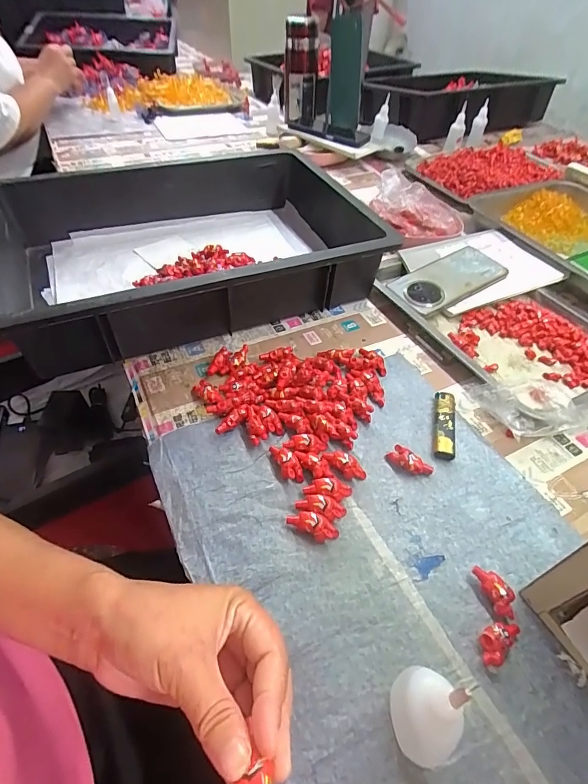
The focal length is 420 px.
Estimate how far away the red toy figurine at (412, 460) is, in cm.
38.7
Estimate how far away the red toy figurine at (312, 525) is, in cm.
34.0
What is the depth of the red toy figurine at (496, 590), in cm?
31.3
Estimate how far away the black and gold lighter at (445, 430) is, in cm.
42.1
